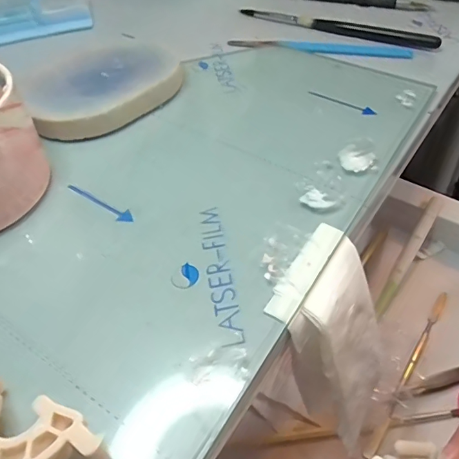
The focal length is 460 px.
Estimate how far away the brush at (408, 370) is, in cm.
35.8
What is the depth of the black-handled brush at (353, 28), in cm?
37.1
